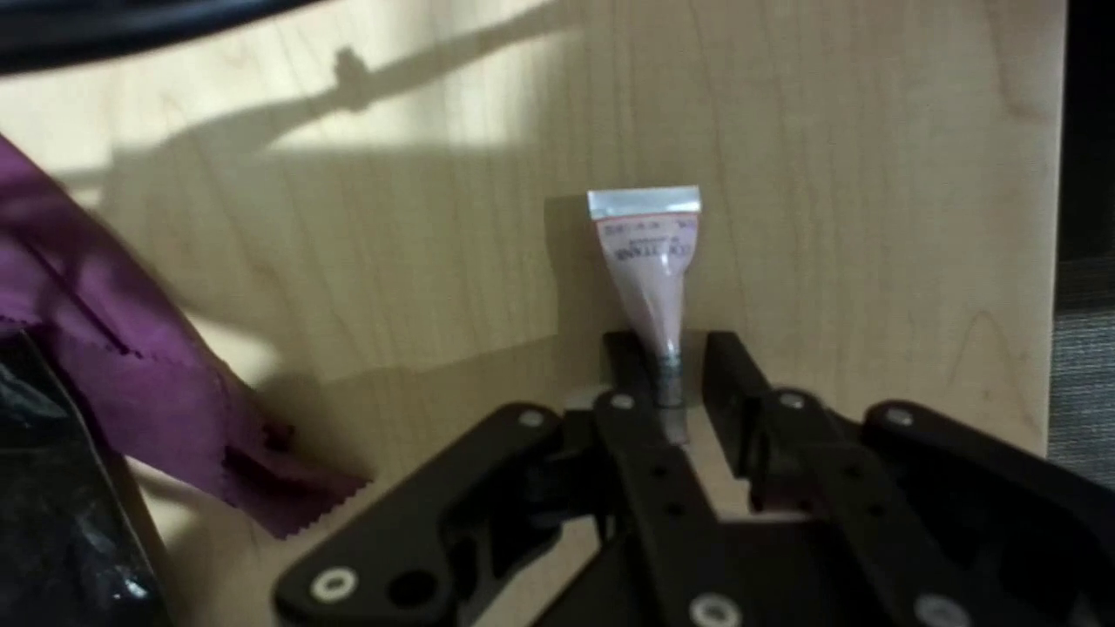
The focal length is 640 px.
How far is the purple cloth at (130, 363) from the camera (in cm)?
17.0
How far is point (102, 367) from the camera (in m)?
0.170
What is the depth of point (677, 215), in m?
0.154
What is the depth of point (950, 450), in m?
0.111
